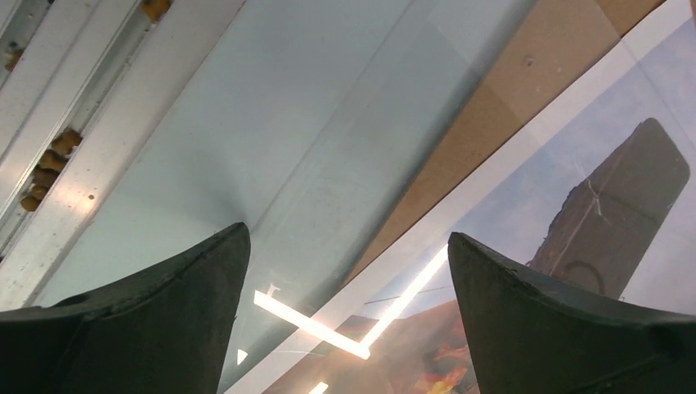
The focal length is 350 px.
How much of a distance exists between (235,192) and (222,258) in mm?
33

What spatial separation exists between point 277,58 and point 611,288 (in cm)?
24.3

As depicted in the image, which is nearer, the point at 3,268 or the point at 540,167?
the point at 3,268

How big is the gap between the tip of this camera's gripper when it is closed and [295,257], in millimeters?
29

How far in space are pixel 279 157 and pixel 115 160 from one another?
60mm

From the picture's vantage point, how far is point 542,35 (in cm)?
14.5

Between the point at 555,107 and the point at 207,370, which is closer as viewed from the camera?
the point at 207,370

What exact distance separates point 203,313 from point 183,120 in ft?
0.230

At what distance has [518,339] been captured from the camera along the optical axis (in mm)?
87

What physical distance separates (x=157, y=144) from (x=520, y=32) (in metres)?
0.150

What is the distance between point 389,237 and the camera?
0.560 feet

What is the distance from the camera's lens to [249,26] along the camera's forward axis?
0.122m

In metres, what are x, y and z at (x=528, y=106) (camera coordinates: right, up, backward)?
(0.080, 0.041, -0.157)

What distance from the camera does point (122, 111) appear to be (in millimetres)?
125

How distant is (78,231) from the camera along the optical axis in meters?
0.137

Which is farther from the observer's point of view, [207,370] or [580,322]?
[207,370]

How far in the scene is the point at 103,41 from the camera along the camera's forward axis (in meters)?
0.117

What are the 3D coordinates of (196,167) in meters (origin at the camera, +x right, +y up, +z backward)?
(-0.060, 0.012, -0.137)

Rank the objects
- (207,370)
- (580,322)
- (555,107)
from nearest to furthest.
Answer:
1. (580,322)
2. (207,370)
3. (555,107)

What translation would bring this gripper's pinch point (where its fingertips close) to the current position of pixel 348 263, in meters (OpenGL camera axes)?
(0.001, -0.014, -0.022)

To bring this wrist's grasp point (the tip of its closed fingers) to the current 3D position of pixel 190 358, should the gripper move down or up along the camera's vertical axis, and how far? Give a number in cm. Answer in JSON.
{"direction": "down", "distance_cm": 2.7}

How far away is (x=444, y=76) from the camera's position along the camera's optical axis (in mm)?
144

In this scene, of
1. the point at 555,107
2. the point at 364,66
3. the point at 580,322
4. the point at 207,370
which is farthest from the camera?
the point at 555,107

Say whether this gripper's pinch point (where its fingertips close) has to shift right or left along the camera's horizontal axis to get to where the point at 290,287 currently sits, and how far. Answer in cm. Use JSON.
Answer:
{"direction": "left", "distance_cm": 2.7}

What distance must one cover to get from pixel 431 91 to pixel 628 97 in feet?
0.333

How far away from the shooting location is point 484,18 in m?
0.138

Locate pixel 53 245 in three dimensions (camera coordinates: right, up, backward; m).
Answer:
(-0.116, -0.018, -0.137)
